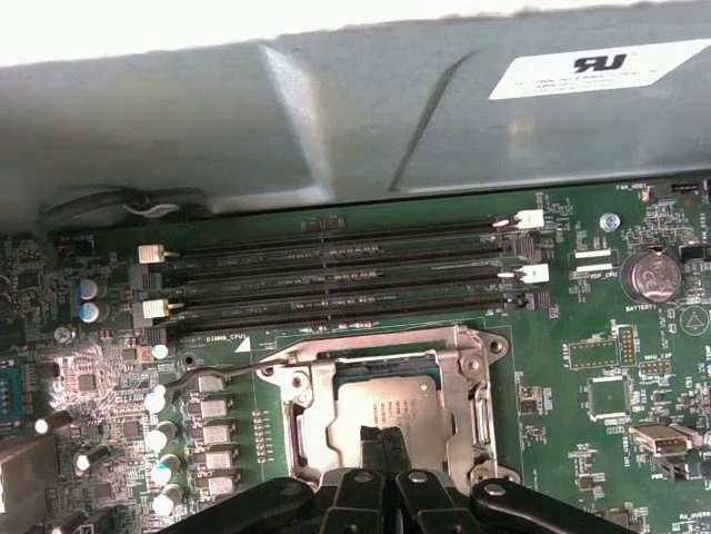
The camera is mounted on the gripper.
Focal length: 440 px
Let me know the depth of the cpu cover at x=480, y=387.
[A] 0.17 m [B] 0.34 m [C] 1.32 m [D] 0.67 m
Answer: A
Work out which of the spot at x=182, y=236 and the spot at x=450, y=171 is closer to the camera.
[A] the spot at x=182, y=236 [B] the spot at x=450, y=171
Answer: B
What is the range offset of the spot at x=693, y=246 behind the spot at x=309, y=124?
[A] 0.09 m [B] 0.06 m
Answer: A
